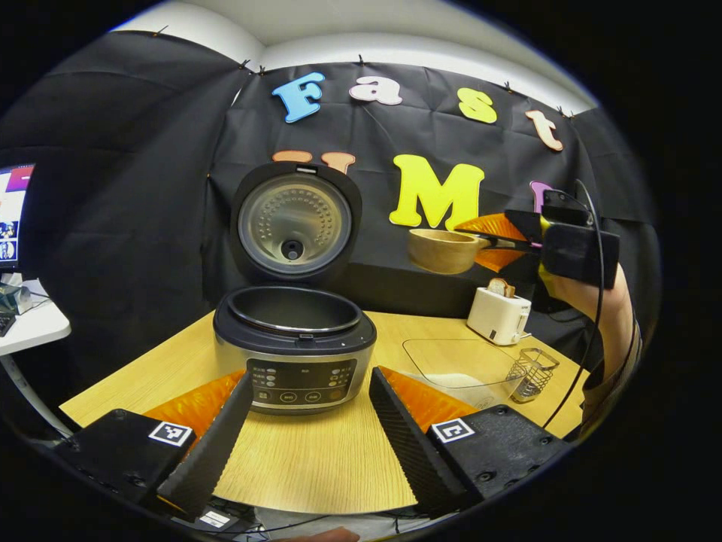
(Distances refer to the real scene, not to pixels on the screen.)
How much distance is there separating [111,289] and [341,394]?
79.7 cm

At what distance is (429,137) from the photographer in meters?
0.726

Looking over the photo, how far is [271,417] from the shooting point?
238 millimetres

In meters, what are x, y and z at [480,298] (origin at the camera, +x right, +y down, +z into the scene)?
(0.402, 0.098, 0.714)

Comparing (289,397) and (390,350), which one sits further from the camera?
(390,350)

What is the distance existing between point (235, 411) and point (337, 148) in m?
0.911

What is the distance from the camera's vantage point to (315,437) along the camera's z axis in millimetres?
217

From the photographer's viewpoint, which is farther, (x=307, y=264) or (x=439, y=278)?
(x=439, y=278)

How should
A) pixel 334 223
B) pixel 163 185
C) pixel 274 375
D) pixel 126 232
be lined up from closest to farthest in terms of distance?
1. pixel 274 375
2. pixel 334 223
3. pixel 126 232
4. pixel 163 185

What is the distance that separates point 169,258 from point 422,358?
86.5 cm

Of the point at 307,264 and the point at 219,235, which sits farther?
the point at 219,235

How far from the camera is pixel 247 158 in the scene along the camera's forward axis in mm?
751

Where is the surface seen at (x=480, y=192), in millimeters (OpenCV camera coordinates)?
(434, -304, 719)

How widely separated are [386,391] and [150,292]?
865 mm

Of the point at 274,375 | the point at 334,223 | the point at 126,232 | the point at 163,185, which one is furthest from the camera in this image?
the point at 163,185

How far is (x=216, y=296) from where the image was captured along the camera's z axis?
782 millimetres

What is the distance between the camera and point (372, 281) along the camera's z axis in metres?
0.790

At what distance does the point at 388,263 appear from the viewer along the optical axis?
78.1 centimetres

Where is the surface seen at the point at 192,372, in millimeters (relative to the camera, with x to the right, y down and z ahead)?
(-253, 183, 270)

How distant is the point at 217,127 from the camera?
698 millimetres

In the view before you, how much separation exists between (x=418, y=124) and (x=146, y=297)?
4.021 ft

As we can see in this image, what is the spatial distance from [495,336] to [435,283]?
0.289 m

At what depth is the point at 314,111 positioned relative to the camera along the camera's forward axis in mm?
757
